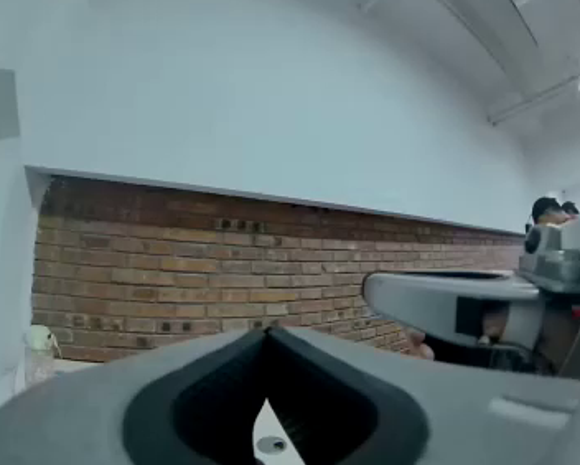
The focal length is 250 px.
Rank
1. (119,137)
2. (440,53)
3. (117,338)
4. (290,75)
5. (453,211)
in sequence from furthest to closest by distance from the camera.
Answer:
(440,53), (453,211), (290,75), (117,338), (119,137)

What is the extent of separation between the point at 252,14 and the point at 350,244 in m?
1.342

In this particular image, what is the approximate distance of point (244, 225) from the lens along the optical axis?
3.423 ft

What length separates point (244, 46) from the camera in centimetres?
97.2

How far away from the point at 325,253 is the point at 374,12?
208.9 cm

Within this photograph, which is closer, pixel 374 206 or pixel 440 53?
pixel 374 206

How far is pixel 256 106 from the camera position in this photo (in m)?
0.965

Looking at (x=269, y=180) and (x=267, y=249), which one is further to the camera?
(x=267, y=249)

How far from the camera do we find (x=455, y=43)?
1853mm

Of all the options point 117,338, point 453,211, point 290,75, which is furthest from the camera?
point 453,211

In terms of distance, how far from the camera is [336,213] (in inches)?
50.77

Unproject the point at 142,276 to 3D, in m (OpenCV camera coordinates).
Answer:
(-0.540, 0.170, 0.827)

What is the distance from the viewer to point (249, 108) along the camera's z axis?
951 mm

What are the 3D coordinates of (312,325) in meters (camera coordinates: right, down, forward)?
(0.107, 0.437, 1.142)

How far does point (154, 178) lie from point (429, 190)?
61.75 inches

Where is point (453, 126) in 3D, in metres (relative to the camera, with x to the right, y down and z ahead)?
(1.478, -0.913, 1.907)

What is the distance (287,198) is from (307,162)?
0.196 meters

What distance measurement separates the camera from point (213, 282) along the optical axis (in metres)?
0.953

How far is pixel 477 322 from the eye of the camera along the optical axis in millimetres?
116

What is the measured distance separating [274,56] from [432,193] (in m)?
1.281

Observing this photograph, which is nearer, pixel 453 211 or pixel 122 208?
pixel 122 208

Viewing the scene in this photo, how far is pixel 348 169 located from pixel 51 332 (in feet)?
4.645

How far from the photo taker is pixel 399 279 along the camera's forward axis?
15.0cm
